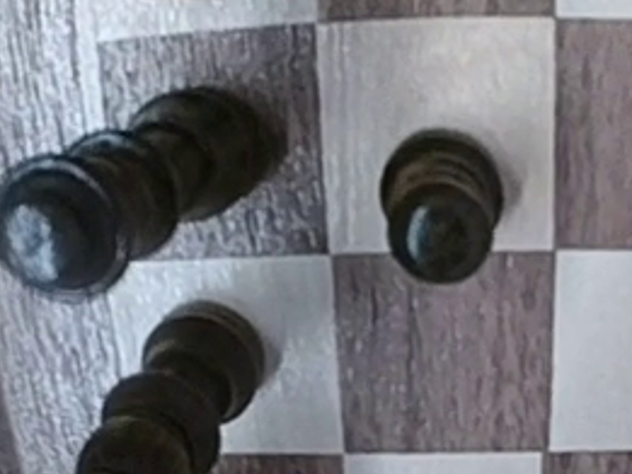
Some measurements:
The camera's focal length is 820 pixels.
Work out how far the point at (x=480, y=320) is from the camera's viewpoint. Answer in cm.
10.9 cm.
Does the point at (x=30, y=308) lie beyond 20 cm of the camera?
No.
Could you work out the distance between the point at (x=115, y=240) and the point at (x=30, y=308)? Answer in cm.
6.0 cm.
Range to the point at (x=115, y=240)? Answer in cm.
6.7 cm.
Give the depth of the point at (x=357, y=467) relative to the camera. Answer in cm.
11.8 cm.
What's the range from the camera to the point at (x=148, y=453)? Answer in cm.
8.2 cm.
